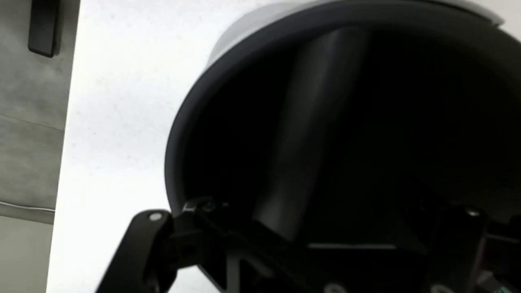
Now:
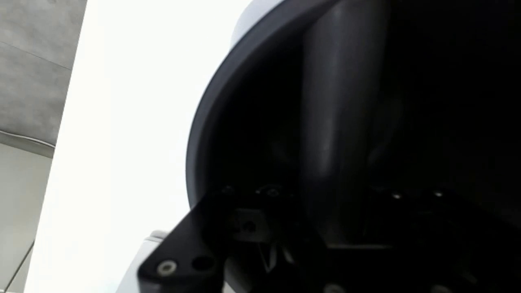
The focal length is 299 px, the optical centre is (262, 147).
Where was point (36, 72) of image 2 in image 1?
[47, 142]
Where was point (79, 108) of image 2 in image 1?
[75, 174]
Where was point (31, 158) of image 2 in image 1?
[46, 230]
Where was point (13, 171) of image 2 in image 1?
[29, 246]
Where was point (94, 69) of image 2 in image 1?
[88, 129]
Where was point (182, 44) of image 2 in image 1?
[184, 87]
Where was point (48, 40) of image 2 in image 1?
[57, 110]
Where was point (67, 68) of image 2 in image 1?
hidden
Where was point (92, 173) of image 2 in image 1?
[97, 246]
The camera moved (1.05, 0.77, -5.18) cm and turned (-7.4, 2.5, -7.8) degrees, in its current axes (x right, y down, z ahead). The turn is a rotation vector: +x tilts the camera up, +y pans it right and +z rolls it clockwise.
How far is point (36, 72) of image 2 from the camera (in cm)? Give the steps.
In image 1: (47, 142)
Lens distortion: small
Without the rotation = (47, 142) rotated by (7.4, -2.5, 7.8) degrees = (28, 71)
Disparity in x = 28 − 36 = -8 px, too small to triangulate
Depth by eye ≈ 121.1 cm
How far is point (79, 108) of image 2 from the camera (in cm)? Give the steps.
In image 1: (75, 174)
Lens distortion: small
Without the rotation = (75, 174) rotated by (7.4, -2.5, 7.8) degrees = (57, 108)
Disparity in x = 57 − 79 = -22 px
Pixels from centre = 57 − 262 = -205 px
Depth = (focal length × move right − pixels from centre × move ahead) / disparity = (299 × 1.05 − (-205) × (-5.18)) / (-22) = (313.95 − 1061.9) / (-22) = -747.95 / (-22) = 34.0 cm
